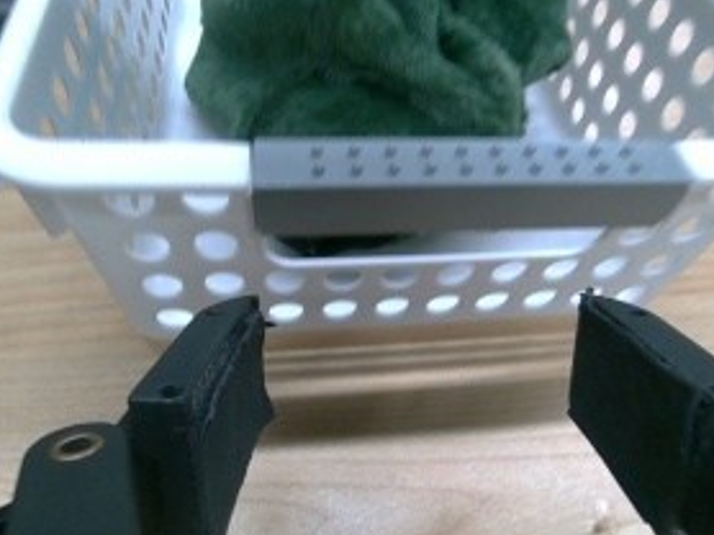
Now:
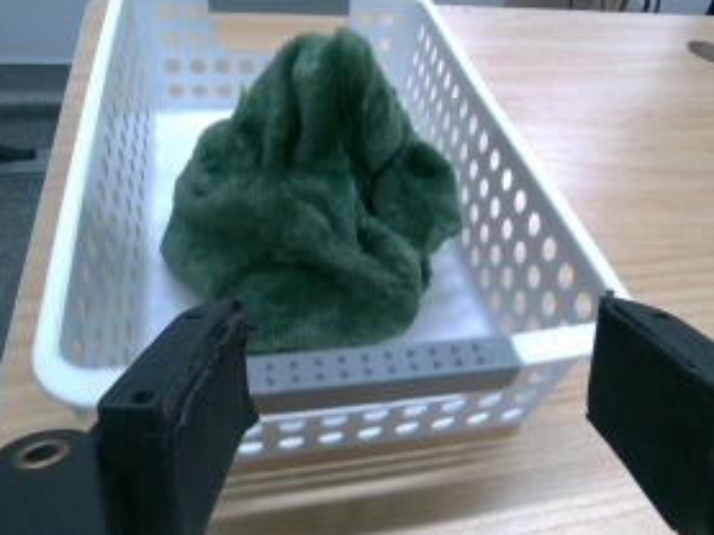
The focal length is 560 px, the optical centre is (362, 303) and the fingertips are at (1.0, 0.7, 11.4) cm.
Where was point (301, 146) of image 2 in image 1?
out of view
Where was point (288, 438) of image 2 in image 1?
[337, 302]
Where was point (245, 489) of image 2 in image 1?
[281, 369]
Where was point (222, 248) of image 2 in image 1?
[259, 69]
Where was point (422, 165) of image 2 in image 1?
out of view
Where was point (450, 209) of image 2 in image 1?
[560, 25]
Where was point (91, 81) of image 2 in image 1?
out of view
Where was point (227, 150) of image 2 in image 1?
out of view
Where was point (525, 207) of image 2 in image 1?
[667, 18]
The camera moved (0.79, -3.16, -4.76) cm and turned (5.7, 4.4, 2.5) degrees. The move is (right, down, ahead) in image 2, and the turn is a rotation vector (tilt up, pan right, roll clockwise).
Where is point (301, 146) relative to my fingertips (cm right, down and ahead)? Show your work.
Same point in image 1: out of view, so can't triangulate
Estimated depth ≈ 20.6 cm
Right of the camera = (x − centre x) × depth / focal length = (301 − 362) × 20.6 / 560 = -2.2 cm
Down from the camera = (y − centre y) × depth / focal length = (146 − 303) × 20.6 / 560 = -5.8 cm
Offset = (right, down, depth) − fingertips = (-2.2, -5.8, 20.6) − (1.0, 0.7, 11.4) = (-3.2, -6.5, 9.2) cm
Between the fingers? no
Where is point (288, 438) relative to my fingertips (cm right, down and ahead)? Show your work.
Same point in image 1: (337, 302)
Lens distortion: small
With the camera's turn undone = (337, 302) rotated by (-5.7, -4.4, -2.5) degrees = (295, 360)
Disparity in y = 360 − 438 = -78 px
Pixels from centre = 360 − 303 = 57 px
Depth = (focal length × move down − pixels from centre × move ahead) / disparity = (560 × (-3.16) − 57 × (-4.76)) / (-78) = (-1769.6 − (-271.32)) / (-78) = -1498.28 / (-78) = 19.2 cm
Right of the camera = (x − centre x) × depth / focal length = (288 − 362) × 19.2 / 560 = -2.5 cm
Down from the camera = (y − centre y) × depth / focal length = (438 − 303) × 19.2 / 560 = 4.6 cm
Offset = (right, down, depth) − fingertips = (-2.5, 4.6, 19.2) − (1.0, 0.7, 11.4) = (-3.5, 3.9, 7.8) cm
Between the fingers? no
